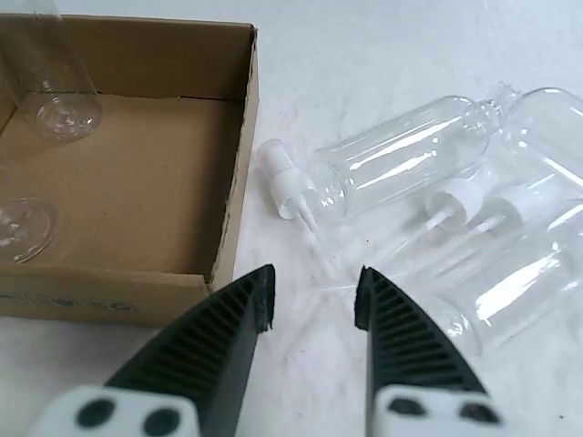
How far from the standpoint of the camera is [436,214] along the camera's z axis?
21.8 centimetres

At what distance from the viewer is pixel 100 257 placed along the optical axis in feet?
0.680

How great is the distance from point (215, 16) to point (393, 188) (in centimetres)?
20.8

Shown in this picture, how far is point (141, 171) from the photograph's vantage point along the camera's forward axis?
237mm

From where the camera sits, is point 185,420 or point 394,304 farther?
point 394,304

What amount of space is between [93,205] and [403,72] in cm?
22.2

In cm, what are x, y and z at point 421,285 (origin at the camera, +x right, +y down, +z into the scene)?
(6.1, 3.3, 20.4)

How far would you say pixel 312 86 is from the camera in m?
0.285

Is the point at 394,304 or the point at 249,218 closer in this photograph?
the point at 394,304

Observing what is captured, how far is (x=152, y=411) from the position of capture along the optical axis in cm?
7.3

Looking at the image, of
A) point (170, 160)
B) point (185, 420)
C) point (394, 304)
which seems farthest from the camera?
point (170, 160)

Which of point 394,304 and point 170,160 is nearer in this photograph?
point 394,304

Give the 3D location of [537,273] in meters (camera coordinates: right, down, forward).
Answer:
(0.121, 0.028, 0.209)

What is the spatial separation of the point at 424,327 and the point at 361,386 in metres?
0.088

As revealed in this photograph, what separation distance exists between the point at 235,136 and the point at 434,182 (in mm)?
123

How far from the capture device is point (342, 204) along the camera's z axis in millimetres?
229

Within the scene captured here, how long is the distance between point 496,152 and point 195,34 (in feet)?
0.627

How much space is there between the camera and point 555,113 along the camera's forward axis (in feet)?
0.896

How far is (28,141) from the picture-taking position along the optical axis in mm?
245

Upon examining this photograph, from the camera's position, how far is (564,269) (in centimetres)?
21.1

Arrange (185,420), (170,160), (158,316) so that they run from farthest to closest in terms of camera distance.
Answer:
(170,160) → (158,316) → (185,420)

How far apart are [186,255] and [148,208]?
37 millimetres

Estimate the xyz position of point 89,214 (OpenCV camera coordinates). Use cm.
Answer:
(-11.2, -0.2, 22.0)
